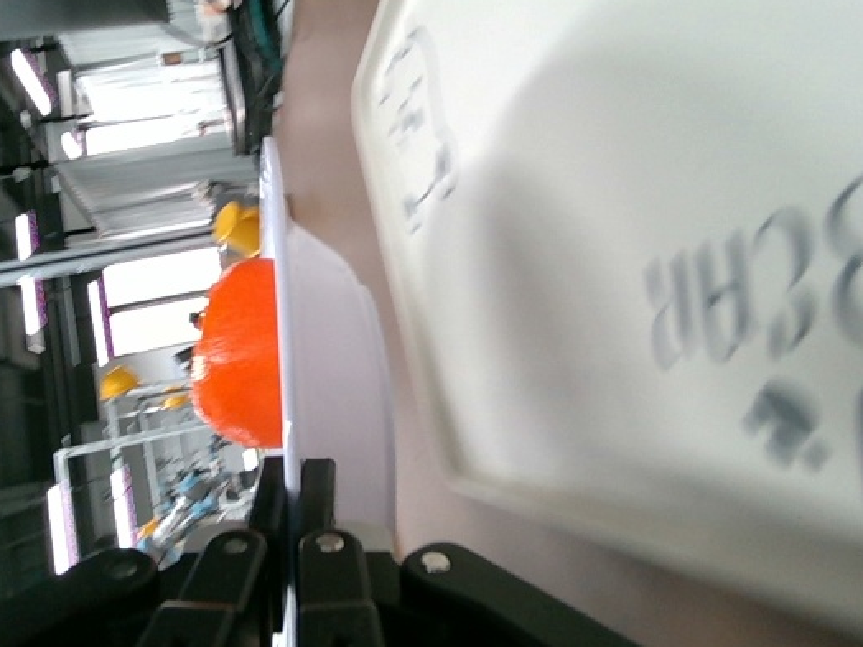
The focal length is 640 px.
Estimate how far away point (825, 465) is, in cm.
14.2
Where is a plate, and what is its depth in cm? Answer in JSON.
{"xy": [328, 354], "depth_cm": 17.4}
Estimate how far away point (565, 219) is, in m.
0.228
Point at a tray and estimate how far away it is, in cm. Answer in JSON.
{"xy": [667, 107], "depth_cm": 16.9}
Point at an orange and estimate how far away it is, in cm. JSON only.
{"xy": [237, 354], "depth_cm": 20.2}
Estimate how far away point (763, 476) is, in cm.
15.9
